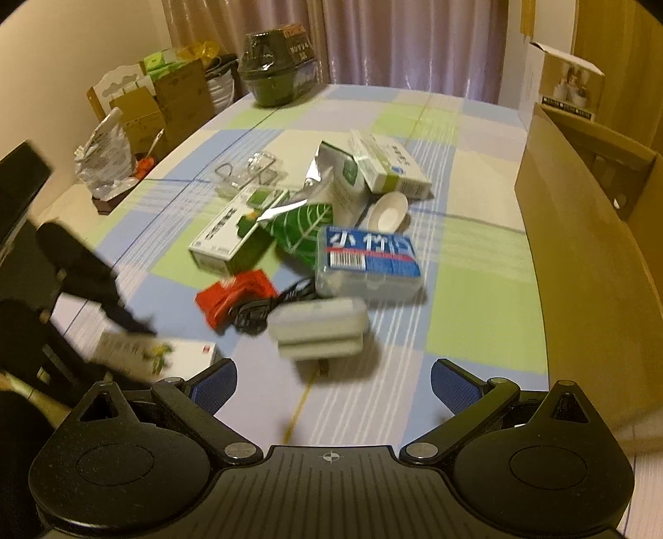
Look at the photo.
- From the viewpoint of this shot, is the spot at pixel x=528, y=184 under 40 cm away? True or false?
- true
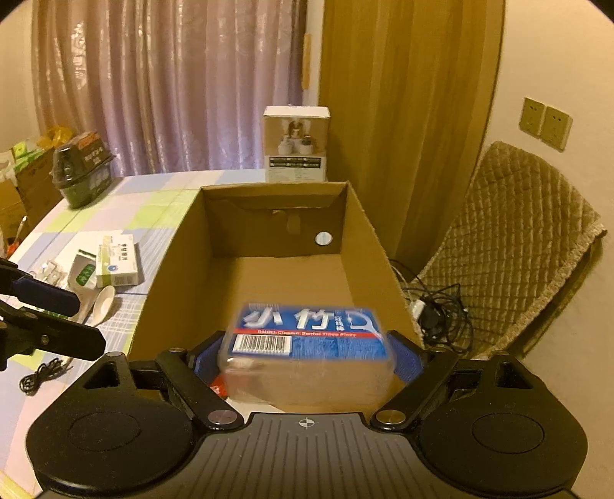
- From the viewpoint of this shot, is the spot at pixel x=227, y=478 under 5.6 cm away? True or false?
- true
